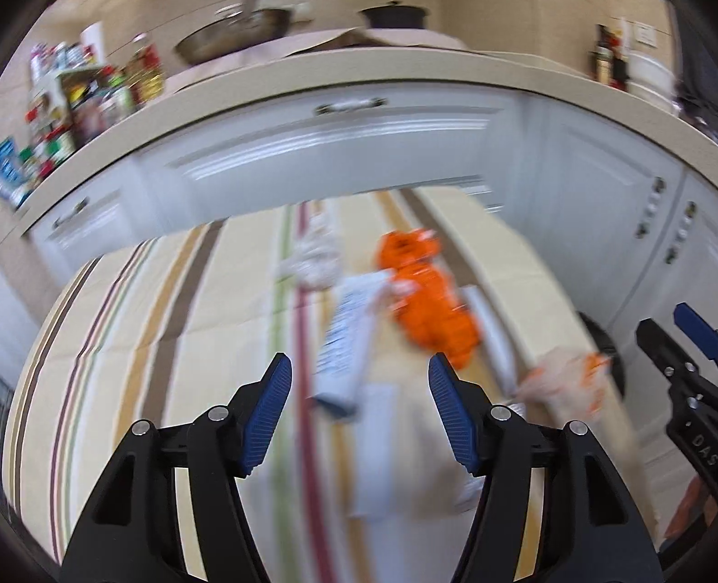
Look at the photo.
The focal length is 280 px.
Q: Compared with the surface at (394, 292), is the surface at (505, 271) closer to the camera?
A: No.
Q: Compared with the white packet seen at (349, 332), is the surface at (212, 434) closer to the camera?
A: Yes.
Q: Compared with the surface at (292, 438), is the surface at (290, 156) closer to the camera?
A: No.
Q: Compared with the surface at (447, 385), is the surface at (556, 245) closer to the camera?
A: No.
